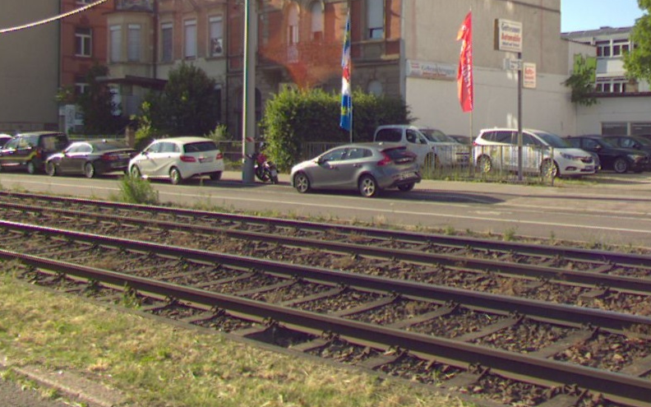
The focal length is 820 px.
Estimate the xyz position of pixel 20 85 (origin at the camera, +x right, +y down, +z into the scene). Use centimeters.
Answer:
(-1968, -754, 5489)

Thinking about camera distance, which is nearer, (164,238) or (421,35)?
(164,238)

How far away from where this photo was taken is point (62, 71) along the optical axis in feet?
185

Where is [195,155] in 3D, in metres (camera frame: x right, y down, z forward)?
(-4.46, -1.65, 28.87)

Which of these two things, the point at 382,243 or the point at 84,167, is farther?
the point at 84,167

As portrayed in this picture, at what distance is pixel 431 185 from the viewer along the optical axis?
84.6 feet

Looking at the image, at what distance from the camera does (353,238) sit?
1194 cm

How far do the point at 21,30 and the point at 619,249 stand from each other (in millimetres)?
51425

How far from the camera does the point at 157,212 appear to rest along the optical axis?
1591cm

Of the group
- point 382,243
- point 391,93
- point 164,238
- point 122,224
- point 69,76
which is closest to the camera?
point 382,243

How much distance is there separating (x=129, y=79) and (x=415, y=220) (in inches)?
1189

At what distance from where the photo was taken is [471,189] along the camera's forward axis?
23870mm

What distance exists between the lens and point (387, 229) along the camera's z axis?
12875mm

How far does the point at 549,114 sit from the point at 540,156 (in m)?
18.2

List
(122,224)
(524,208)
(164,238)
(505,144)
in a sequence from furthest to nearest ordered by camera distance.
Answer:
(505,144), (524,208), (122,224), (164,238)

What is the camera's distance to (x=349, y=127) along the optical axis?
29.7 metres

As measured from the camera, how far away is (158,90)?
46.1m

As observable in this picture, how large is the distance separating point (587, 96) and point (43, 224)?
3710 centimetres

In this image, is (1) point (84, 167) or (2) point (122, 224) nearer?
(2) point (122, 224)

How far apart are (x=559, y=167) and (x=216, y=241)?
57.7 ft

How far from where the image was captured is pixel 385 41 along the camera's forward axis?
35937 mm

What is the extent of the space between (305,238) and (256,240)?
968mm

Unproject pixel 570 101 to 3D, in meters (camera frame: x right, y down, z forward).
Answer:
(14.20, -5.66, 46.00)
